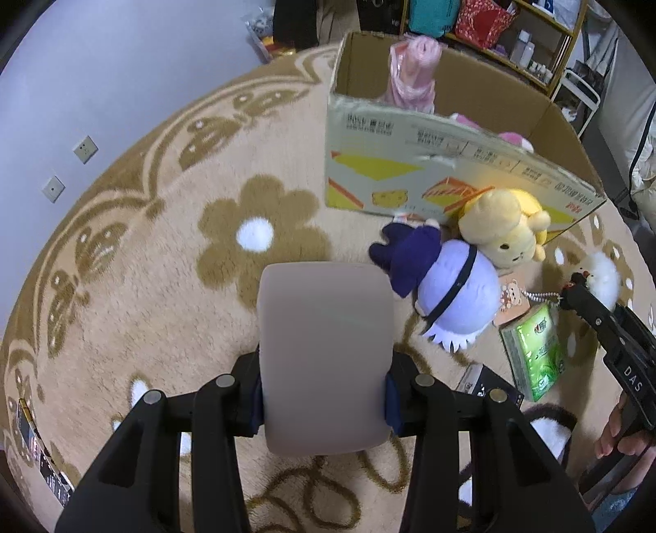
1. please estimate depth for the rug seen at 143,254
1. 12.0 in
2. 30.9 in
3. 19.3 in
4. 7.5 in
4
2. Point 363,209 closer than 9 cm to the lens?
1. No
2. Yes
1
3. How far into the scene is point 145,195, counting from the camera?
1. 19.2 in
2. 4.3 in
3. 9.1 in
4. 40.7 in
3
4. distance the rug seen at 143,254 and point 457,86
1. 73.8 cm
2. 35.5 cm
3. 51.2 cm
2
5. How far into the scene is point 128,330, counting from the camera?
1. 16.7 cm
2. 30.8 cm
1
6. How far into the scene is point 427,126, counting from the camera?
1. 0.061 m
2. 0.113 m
2
